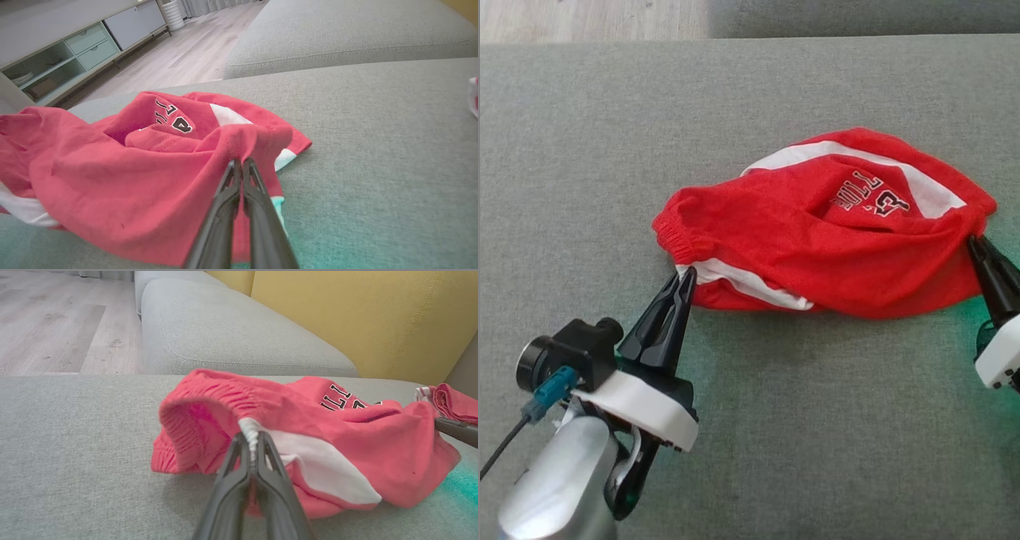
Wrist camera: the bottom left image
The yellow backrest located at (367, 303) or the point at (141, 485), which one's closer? The point at (141, 485).
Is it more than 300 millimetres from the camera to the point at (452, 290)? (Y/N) Y.
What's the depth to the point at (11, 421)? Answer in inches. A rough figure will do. Roughly 8 inches.
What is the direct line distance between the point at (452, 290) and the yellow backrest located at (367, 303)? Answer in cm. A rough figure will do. Roughly 21 centimetres.
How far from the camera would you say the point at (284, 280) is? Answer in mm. Roughly 1181 millimetres.
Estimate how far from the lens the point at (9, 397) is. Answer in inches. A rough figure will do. Roughly 10 inches.
